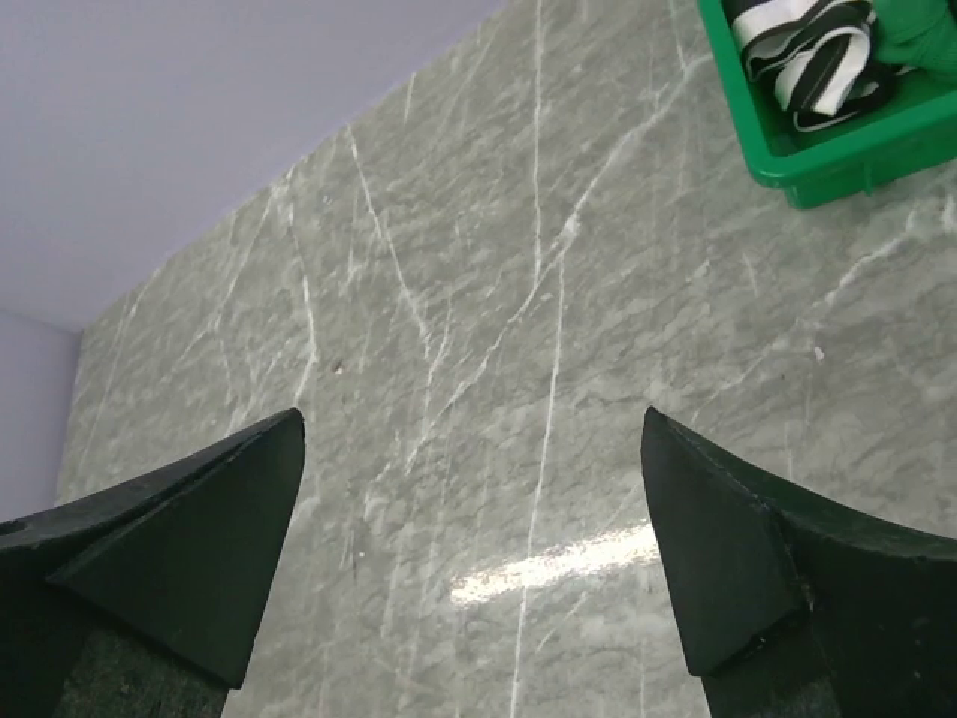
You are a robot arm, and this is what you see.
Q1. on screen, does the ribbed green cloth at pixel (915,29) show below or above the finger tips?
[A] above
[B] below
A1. A

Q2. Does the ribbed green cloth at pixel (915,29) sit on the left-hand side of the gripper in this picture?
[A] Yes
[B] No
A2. B

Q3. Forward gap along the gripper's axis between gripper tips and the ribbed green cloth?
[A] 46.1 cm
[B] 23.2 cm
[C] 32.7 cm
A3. B

